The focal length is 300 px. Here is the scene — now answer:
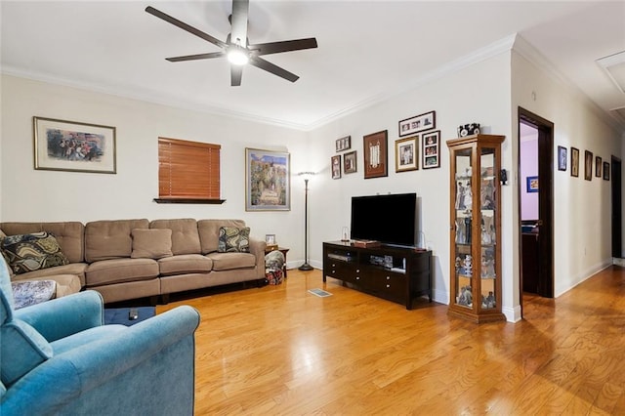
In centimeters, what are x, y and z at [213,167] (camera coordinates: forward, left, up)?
(471, 153, 63)

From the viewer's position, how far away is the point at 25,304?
199 cm

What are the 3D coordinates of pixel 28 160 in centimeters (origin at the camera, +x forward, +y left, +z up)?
(348, 324, 54)

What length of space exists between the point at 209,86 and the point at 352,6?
224cm

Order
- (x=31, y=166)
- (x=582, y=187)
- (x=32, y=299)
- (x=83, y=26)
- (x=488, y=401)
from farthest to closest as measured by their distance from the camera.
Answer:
(x=582, y=187) → (x=31, y=166) → (x=83, y=26) → (x=32, y=299) → (x=488, y=401)

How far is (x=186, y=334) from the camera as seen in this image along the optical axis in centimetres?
120

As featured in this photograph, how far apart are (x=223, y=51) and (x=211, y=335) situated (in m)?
2.48

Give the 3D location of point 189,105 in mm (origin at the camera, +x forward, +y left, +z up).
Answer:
(4477, 1800, 1499)

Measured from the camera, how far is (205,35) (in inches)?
87.8

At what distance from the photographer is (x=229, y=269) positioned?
12.8 ft

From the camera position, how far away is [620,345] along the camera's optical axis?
91.9 inches

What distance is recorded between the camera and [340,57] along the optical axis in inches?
124

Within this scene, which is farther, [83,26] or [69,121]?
[69,121]

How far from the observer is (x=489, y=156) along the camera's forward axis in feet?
9.50

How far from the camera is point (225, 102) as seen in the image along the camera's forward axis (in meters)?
4.48

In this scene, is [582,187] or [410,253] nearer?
[410,253]

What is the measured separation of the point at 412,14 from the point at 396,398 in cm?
274

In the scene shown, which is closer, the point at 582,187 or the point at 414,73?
the point at 414,73

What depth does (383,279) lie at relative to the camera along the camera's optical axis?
352 cm

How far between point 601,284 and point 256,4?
5.28 meters

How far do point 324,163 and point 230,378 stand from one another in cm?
393

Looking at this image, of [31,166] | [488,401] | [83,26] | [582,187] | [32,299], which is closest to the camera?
[488,401]

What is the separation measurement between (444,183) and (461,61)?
1.27 m
